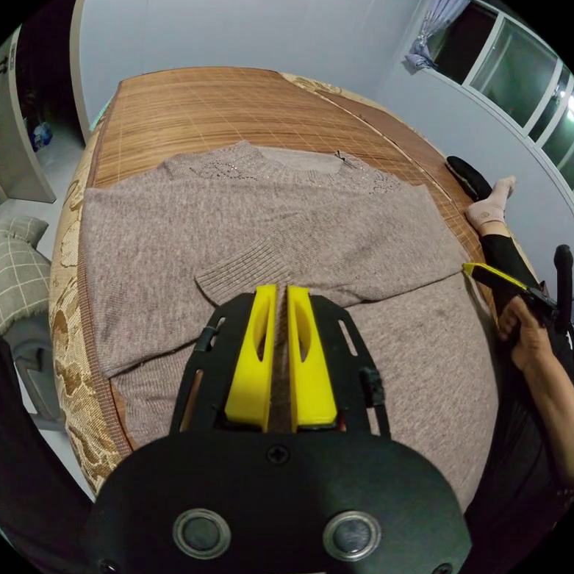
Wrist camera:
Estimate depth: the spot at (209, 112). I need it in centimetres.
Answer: 38.0 cm
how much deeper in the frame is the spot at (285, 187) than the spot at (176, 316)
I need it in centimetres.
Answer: 12.0 cm
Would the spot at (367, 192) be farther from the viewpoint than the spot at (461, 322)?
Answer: yep
